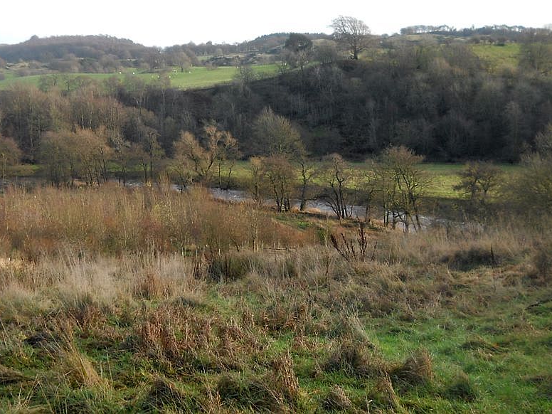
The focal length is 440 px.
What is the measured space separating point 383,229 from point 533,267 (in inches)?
820

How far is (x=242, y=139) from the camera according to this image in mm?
68439

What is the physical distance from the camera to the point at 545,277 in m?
7.73

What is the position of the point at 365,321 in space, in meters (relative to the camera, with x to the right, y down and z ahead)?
(1.25, 1.58, 6.11)

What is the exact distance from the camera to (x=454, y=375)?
424 centimetres

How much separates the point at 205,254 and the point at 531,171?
58.1ft

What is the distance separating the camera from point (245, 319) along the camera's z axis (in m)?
5.46

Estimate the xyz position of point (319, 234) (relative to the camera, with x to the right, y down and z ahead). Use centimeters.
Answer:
(231, 145, 2327)

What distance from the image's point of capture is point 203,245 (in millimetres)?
13440

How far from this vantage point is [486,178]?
29.7 m

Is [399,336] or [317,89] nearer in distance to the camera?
[399,336]

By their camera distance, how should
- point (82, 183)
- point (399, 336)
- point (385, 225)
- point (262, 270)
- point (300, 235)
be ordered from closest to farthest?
point (399, 336)
point (262, 270)
point (300, 235)
point (385, 225)
point (82, 183)

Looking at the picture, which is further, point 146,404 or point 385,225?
point 385,225

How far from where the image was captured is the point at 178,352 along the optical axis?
4379 mm

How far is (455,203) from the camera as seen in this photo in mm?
32844

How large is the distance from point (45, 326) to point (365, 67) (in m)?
82.2

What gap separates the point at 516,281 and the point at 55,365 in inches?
288

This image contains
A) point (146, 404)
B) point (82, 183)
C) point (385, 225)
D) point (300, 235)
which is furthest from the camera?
point (82, 183)

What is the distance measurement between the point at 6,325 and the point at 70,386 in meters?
1.91

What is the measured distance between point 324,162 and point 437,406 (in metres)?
36.2

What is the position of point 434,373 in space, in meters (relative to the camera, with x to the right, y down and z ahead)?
(1.53, 1.60, 4.27)

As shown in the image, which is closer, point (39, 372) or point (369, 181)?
point (39, 372)

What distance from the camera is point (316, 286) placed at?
7.22 m
